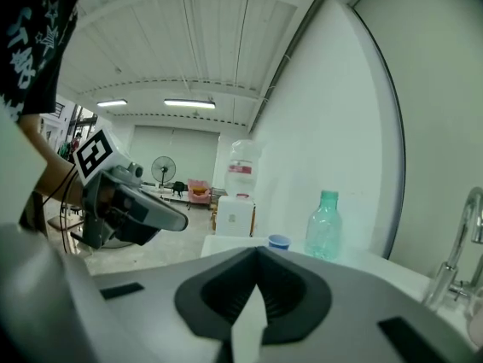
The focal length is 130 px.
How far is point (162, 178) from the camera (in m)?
3.534
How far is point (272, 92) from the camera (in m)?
2.126
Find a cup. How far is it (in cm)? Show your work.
Location: (277, 242)
Opposite edges: (268, 239), (289, 244)
Apparent span = √((289 − 268)² + (244 − 239)²) = 22 px
Actual span ≈ 6.5 cm
Depth = focal length × actual span ÷ apparent span = 130 × 6.5 ÷ 22 = 38.4 cm
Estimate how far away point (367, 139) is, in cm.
38.4
